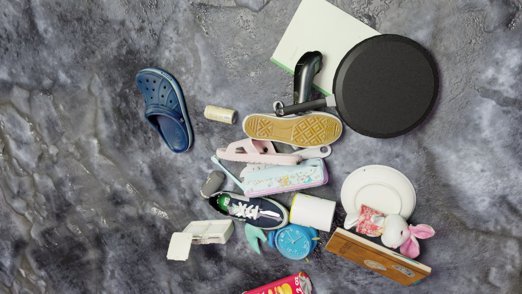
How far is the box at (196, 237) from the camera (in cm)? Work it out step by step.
Edges: (167, 252), (233, 223)
True size across the view ≈ 20.4 cm
Size in the image = √((233 − 167)² + (252 − 223)²) = 72 px
Focal length ≈ 370 px
Distance from the camera = focal length × true size / size in the image = 370 × 20.4 / 72 = 104.8 cm
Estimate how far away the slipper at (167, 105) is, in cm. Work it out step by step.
Edges: (154, 67), (176, 153)
True size across the view ≈ 24.0 cm
Size in the image = √((176 − 154)² + (153 − 67)²) = 89 px
Distance from the camera = focal length × true size / size in the image = 370 × 24.0 / 89 = 99.8 cm
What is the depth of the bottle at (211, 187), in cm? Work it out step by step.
Edges: (222, 171), (201, 199)
True size across the view ≈ 10.1 cm
Size in the image = √((222 − 201)² + (199 − 171)²) = 35 px
Distance from the camera = focal length × true size / size in the image = 370 × 10.1 / 35 = 106.8 cm
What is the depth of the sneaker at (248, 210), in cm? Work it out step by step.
Edges: (210, 195), (288, 221)
True size across the view ≈ 22.2 cm
Size in the image = √((288 − 210)² + (221 − 195)²) = 82 px
Distance from the camera = focal length × true size / size in the image = 370 × 22.2 / 82 = 100.2 cm
